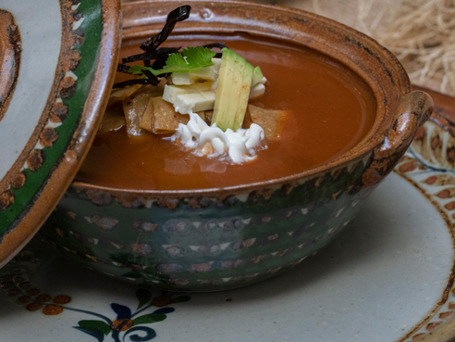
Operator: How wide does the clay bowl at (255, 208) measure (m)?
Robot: 0.163 metres.
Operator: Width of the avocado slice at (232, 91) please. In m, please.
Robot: 0.015 metres.
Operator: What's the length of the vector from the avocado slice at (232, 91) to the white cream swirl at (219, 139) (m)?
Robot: 0.026 metres.
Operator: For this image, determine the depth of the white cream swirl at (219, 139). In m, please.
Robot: 0.499 metres.
